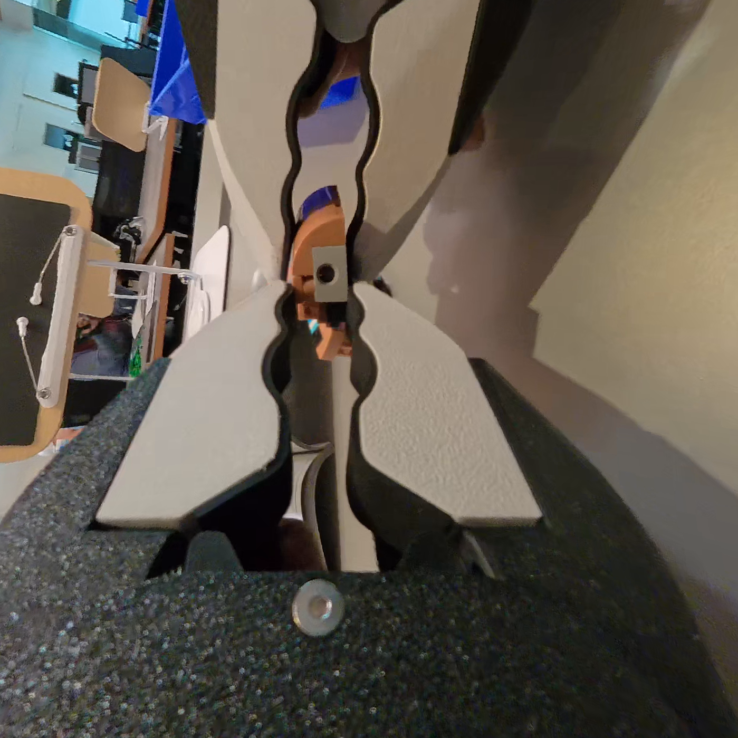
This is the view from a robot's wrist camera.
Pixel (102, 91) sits 149 cm from the camera.
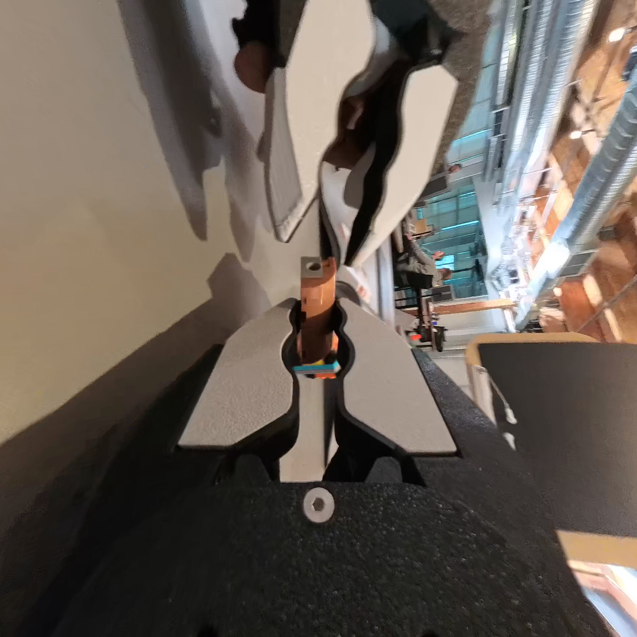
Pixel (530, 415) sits 45 cm from the camera.
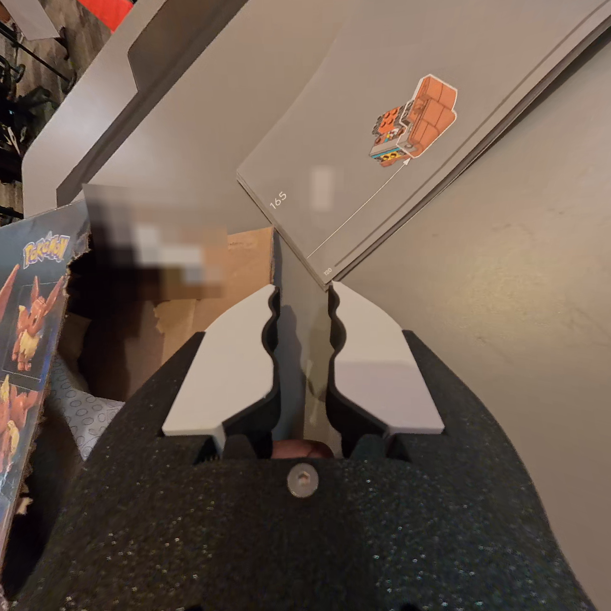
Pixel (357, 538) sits 4 cm from the camera.
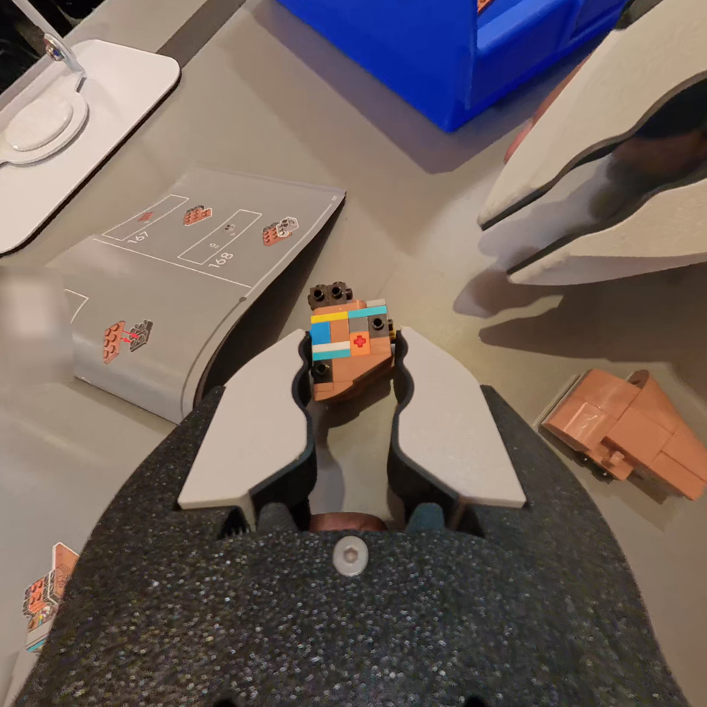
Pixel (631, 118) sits 8 cm from the camera.
